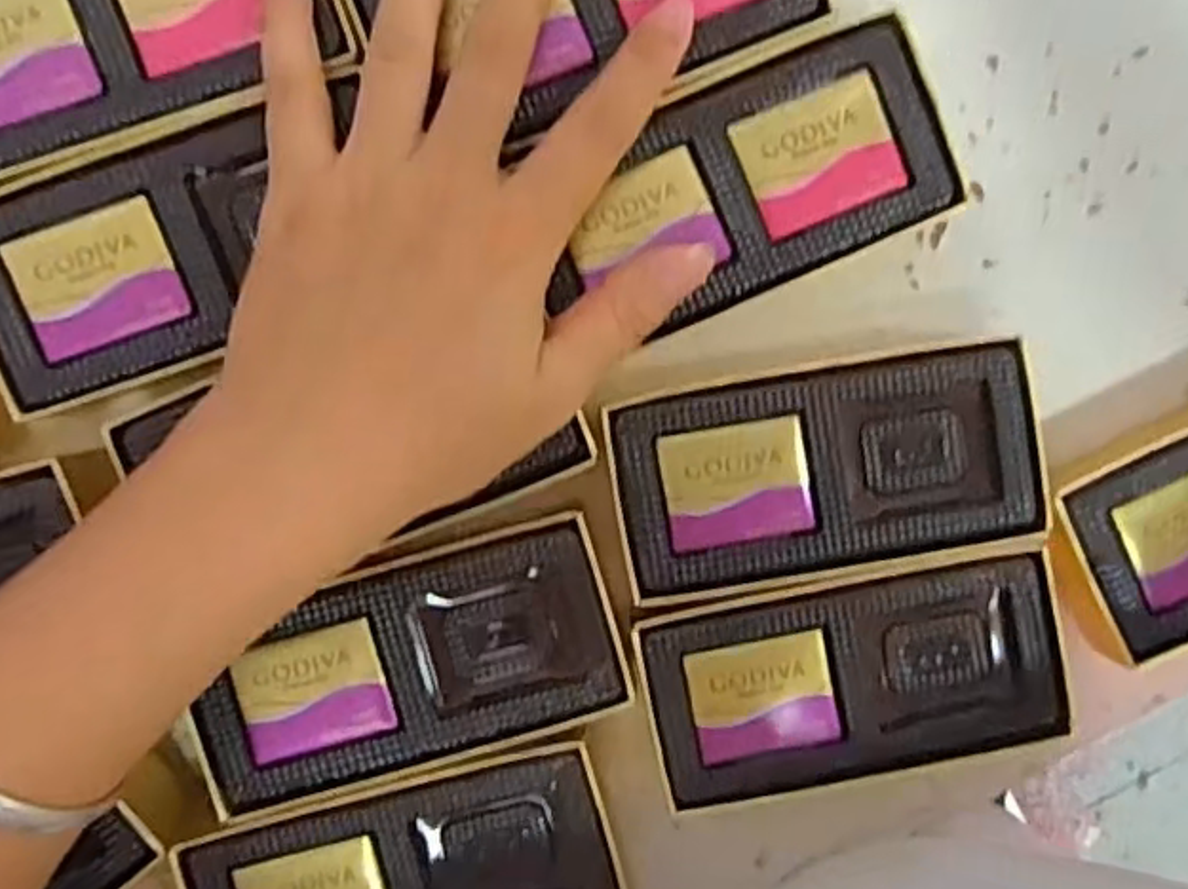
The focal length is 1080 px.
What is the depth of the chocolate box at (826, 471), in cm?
30.3
